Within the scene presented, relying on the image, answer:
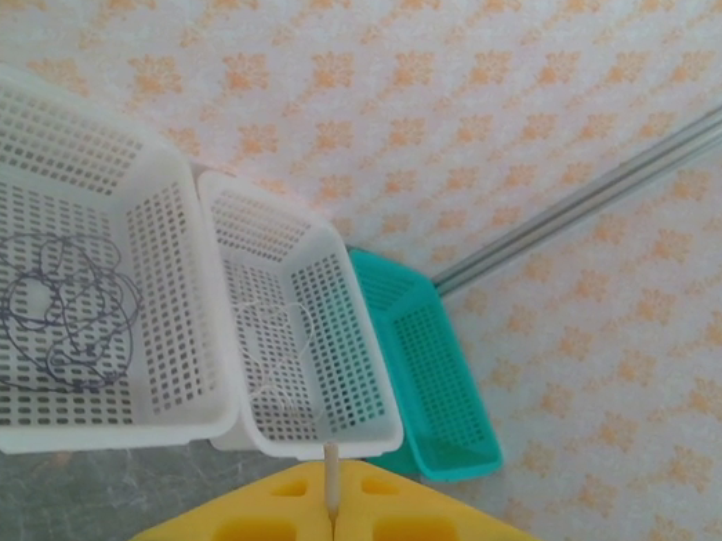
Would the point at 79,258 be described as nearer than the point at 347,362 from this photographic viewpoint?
Yes

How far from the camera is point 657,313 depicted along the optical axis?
2.623 ft

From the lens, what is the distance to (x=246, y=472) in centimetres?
58.9

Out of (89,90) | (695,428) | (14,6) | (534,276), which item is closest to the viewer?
(14,6)

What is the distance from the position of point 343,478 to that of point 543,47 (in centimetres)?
67.2

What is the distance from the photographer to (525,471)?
84.3 centimetres

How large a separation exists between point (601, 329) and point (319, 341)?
0.429m

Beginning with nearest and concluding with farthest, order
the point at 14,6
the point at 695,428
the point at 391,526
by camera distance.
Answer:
the point at 391,526 < the point at 14,6 < the point at 695,428

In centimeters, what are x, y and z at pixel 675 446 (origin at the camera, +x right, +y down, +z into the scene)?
(41.6, 23.4, 73.4)

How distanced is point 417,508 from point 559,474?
83.6cm

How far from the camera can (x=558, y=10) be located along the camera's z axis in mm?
614

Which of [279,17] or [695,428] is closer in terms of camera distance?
[279,17]

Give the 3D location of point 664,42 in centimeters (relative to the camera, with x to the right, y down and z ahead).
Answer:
(36.7, -27.6, 68.6)

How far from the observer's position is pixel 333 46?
58.2cm

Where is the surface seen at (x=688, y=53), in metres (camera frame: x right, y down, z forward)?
(0.408, -0.272, 0.710)

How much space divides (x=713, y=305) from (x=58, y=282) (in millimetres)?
814

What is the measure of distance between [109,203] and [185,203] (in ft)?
0.347

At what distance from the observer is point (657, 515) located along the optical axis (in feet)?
2.365

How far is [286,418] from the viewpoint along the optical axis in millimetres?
673

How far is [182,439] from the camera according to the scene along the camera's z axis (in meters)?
0.425

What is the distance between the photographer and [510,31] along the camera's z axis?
62.0cm

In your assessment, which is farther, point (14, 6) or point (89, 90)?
point (89, 90)

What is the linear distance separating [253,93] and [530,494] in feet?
2.274
